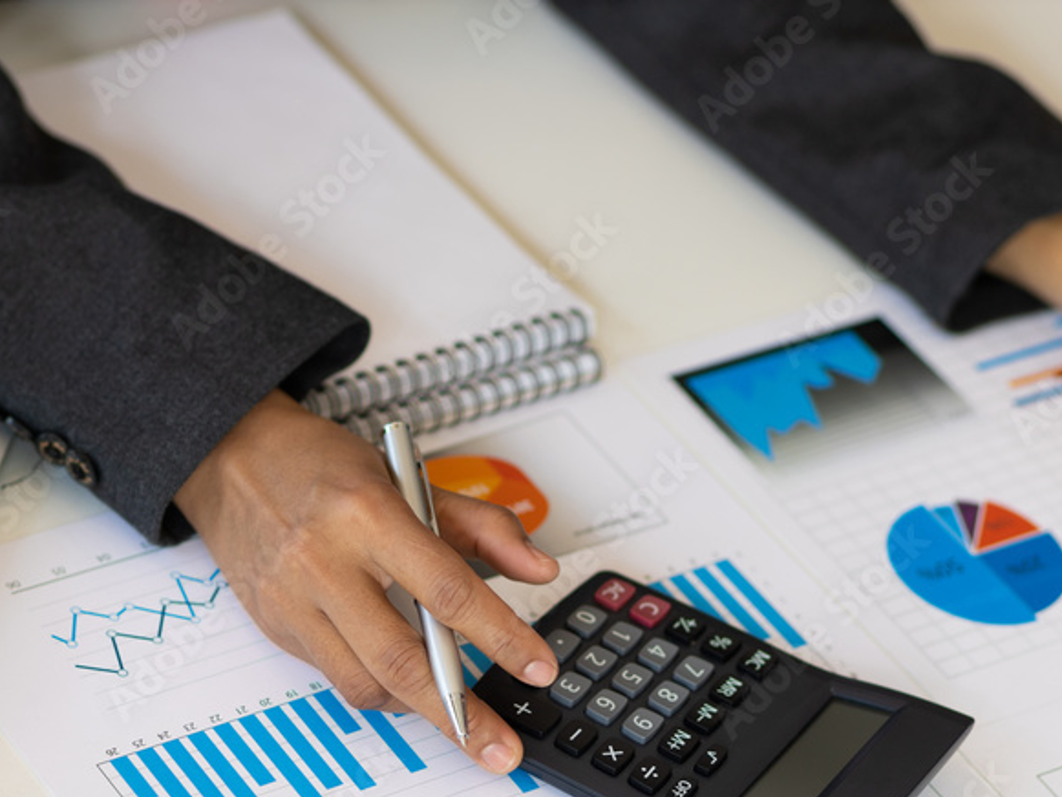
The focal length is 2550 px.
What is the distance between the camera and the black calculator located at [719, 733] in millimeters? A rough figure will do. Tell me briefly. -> Close to 883 mm.
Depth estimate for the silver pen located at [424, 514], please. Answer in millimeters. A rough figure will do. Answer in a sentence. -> I'd estimate 921 mm.
